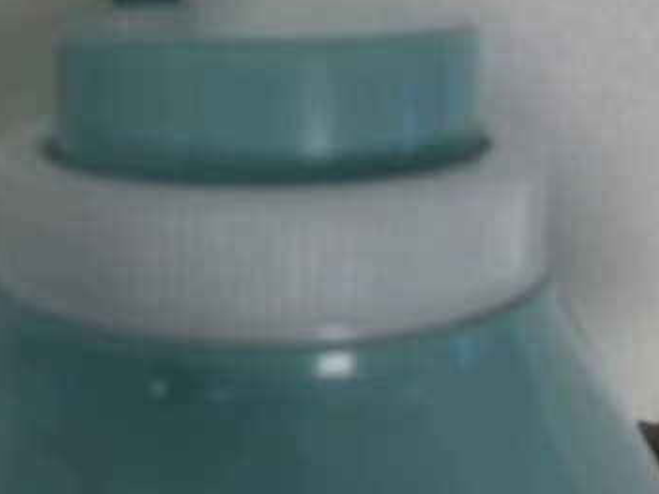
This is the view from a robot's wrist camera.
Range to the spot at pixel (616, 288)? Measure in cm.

It's about 13.7 centimetres away.

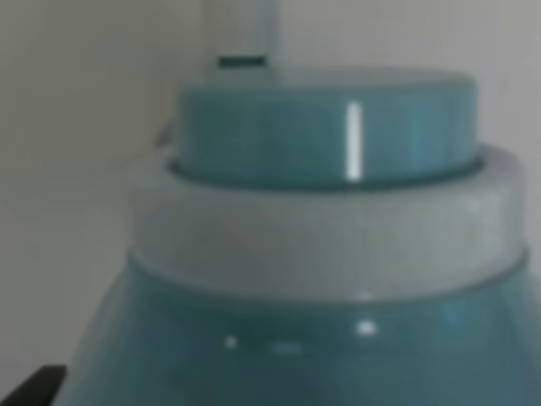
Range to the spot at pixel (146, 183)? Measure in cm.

It's about 29.5 centimetres away.

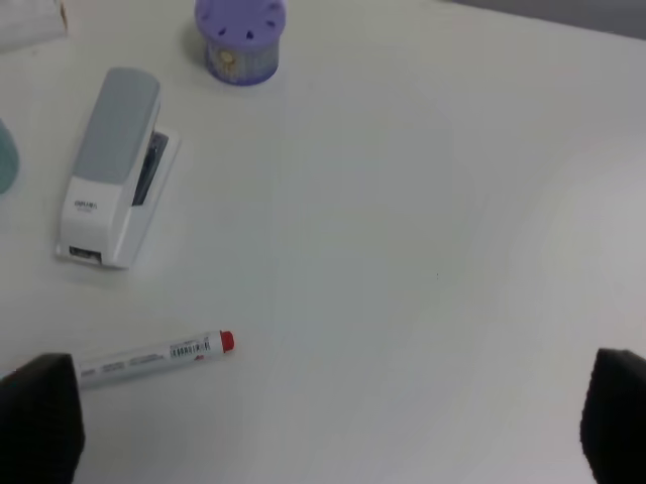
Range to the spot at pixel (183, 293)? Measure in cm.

It's about 43.7 centimetres away.

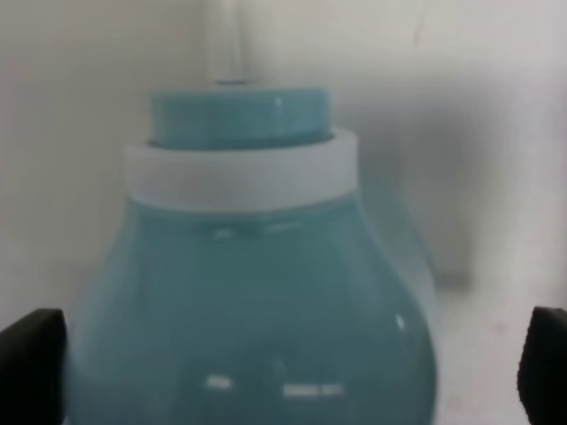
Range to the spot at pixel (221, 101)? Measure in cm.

It's about 12.7 centimetres away.

